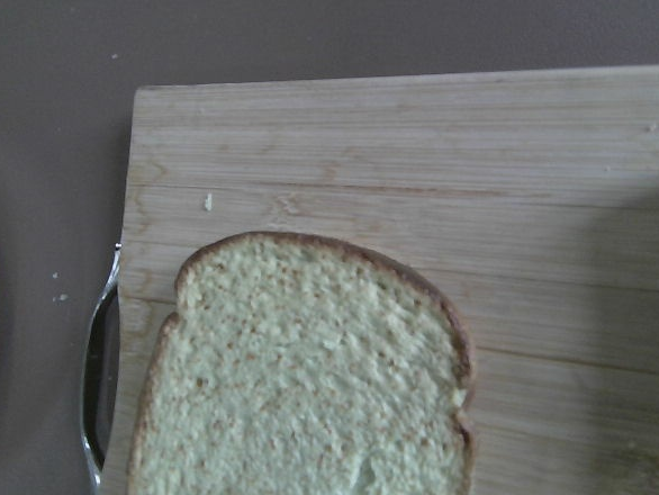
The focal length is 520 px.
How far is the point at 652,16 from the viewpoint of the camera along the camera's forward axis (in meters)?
0.162

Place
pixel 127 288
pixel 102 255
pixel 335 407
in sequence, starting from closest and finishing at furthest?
1. pixel 335 407
2. pixel 127 288
3. pixel 102 255

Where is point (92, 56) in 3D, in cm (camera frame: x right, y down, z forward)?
(-11.3, -9.1, 24.8)

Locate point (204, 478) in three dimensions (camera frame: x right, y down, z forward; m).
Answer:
(-0.040, 0.073, 0.165)

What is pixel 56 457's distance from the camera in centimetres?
24.2

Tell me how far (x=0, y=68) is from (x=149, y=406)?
0.681 ft

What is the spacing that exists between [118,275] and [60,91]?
0.107 metres

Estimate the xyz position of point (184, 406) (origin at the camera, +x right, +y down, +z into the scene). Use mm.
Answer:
(-47, 52, 172)

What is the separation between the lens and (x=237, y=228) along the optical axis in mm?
196

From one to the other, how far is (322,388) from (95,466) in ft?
0.421

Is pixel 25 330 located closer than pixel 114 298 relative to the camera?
No

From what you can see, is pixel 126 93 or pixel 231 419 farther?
pixel 126 93

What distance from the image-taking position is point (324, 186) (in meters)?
0.185

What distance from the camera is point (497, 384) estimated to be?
0.161 m

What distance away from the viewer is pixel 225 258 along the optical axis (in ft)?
0.567

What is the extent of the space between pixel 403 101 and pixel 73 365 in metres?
0.188

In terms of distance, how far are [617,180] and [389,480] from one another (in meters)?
0.110

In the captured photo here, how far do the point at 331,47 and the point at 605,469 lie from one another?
0.562 ft

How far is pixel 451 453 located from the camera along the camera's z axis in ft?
0.480

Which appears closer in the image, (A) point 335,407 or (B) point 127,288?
(A) point 335,407

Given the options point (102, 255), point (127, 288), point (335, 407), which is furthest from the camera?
point (102, 255)

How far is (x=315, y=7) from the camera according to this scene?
20.6 cm

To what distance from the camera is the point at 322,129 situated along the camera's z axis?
187 millimetres
